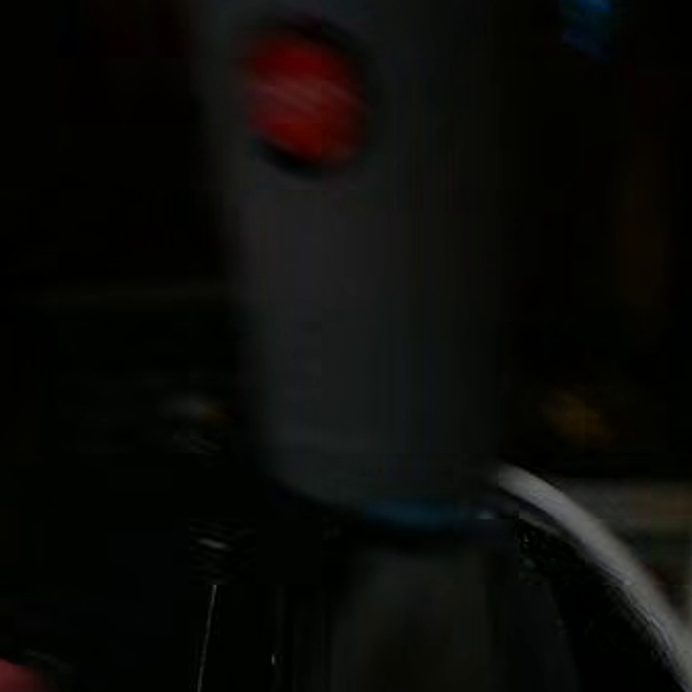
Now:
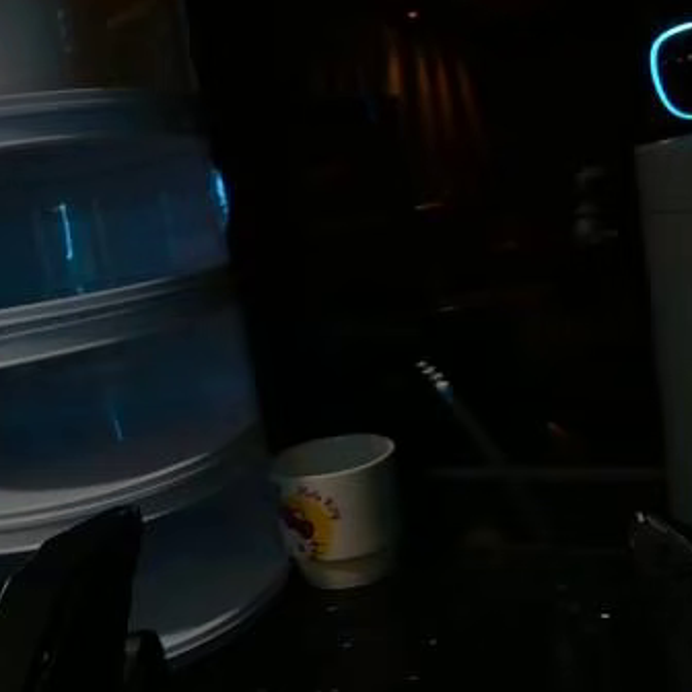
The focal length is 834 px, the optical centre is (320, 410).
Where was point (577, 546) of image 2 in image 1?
[185, 372]
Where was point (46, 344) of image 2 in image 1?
out of view
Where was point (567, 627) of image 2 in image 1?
[156, 449]
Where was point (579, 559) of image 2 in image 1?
[187, 384]
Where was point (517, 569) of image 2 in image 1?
[119, 400]
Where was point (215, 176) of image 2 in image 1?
out of view
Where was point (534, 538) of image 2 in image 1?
[140, 367]
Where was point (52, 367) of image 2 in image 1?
out of view
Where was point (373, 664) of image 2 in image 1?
out of view
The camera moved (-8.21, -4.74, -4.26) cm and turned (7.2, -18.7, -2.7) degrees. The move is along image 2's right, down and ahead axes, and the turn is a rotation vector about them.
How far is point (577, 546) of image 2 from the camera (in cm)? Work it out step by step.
Same point in image 1: (185, 372)
Lens distortion: small
With the camera's turn undone = (185, 372) rotated by (-7.2, 18.7, 2.7) degrees = (459, 478)
Disparity in x = 459 - 577 = -118 px
Pixels from centre = 459 - 320 = 139 px
Depth = (focal length * move right - pixels from centre * move ahead) / disparity = (834 * (-8.21) - 139 * (-4.26)) / (-118) = (-6847.14 - (-592.14)) / (-118) = -6255 / (-118) = 53.0 cm
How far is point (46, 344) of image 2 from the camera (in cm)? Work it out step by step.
Same point in image 1: out of view, so can't triangulate
Depth ~ 39.8 cm
